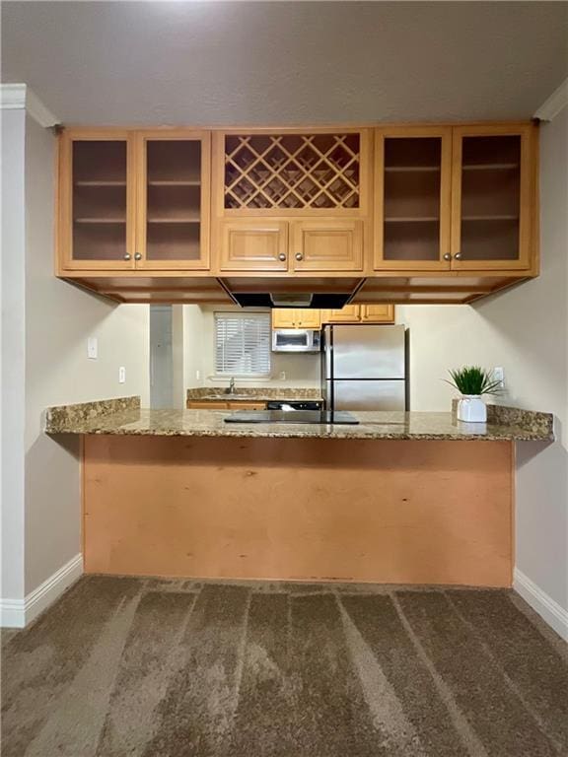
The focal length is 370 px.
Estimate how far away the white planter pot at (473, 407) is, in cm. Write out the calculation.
Endpoints: (457, 409), (486, 409)
True size ≈ 15.5 cm
Apparent size = 486 - 457 = 29 px
Distance from the camera = focal length × true size / apparent size = 370 × 15.5 / 29 = 197.8 cm
